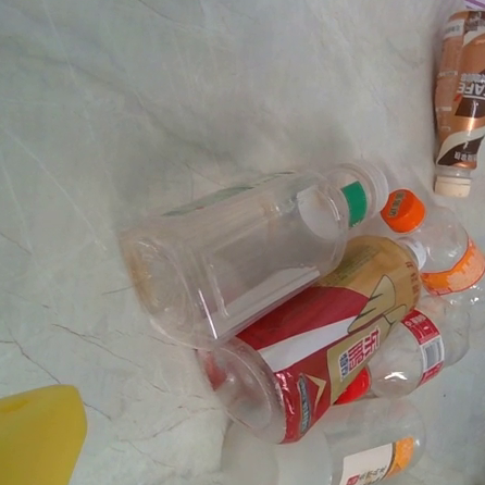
- which way to nudge the arm for the white cap near (456, 187), left or right
= right
- my fingertips and the bottle near (211, 263): how far apart? [centimetres] Leave out the unit.
= 8.9
- What's the approach distance from the fingertips to the white cap near (456, 187)? [centimetres] Leave out the unit.
= 32.0
